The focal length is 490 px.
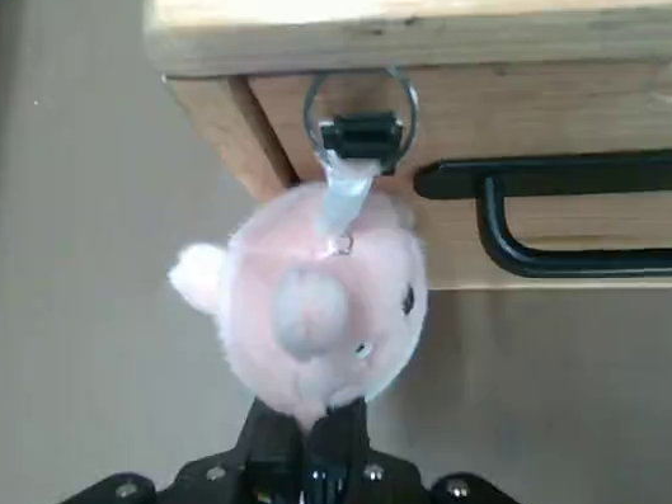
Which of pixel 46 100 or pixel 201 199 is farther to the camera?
pixel 46 100

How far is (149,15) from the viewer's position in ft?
0.297

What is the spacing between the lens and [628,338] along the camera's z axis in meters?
0.379

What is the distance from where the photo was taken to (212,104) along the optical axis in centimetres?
11.3

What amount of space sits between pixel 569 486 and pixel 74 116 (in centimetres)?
54.4

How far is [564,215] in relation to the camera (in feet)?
0.654

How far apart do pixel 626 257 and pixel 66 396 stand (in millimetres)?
436

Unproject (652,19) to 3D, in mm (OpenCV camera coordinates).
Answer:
(54, -40, 84)

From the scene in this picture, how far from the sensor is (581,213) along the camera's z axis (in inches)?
7.76

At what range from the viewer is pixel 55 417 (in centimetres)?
41.4

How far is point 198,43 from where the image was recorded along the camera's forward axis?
0.092 meters

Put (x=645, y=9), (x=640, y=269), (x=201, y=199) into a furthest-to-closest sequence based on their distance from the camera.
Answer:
1. (x=201, y=199)
2. (x=640, y=269)
3. (x=645, y=9)

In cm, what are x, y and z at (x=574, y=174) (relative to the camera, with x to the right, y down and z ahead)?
(7.4, -2.4, 15.2)

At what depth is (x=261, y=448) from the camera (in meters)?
0.114

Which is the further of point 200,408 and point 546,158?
point 200,408

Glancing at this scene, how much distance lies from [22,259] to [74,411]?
0.150 meters

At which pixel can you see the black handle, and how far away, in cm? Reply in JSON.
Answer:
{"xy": [619, 262], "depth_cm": 14.2}

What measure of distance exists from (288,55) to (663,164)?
0.117 meters
